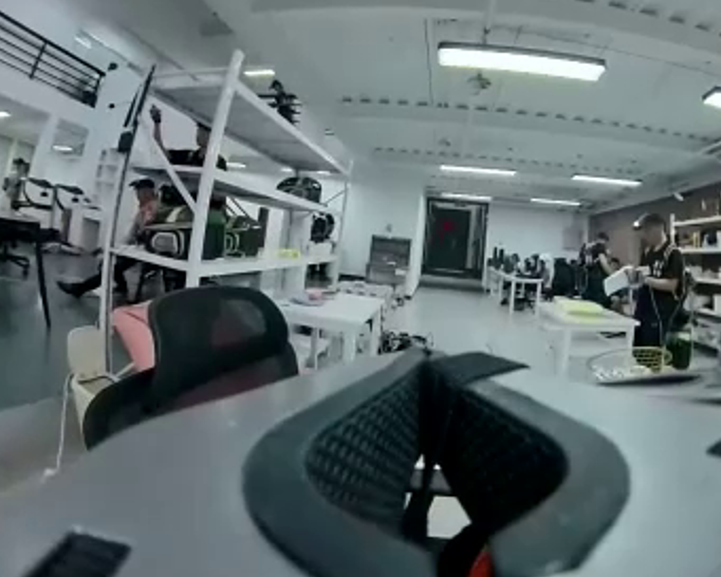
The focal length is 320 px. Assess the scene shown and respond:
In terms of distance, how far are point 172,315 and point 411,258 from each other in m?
4.975

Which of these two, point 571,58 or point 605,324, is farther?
point 605,324

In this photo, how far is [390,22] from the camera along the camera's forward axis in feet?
6.055

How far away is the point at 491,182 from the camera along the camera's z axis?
444.9cm

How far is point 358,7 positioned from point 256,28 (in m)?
0.922

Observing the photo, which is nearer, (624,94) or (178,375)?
(178,375)

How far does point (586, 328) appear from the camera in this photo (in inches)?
76.74

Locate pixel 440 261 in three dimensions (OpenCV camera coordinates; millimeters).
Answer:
(1348, -434, 5300)

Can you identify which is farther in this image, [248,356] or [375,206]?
[375,206]

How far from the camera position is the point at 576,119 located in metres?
2.823

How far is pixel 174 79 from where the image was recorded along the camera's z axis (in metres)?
1.313

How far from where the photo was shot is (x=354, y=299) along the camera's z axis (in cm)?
252.7

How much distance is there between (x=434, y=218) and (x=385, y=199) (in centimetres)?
89.5

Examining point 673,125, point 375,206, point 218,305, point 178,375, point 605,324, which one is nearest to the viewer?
point 178,375

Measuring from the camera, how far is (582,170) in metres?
3.805

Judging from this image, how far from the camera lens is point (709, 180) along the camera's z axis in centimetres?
271.0

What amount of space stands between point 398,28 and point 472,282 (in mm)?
4184

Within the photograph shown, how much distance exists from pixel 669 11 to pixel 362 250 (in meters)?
4.988

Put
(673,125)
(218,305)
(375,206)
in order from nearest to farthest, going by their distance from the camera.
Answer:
(218,305) < (673,125) < (375,206)

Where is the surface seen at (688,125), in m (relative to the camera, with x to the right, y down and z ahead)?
(3.831, -1.640, 2.201)

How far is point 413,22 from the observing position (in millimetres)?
1794

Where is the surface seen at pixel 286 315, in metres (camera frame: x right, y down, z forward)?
(-0.439, 0.170, 1.966)

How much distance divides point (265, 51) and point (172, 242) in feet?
6.148
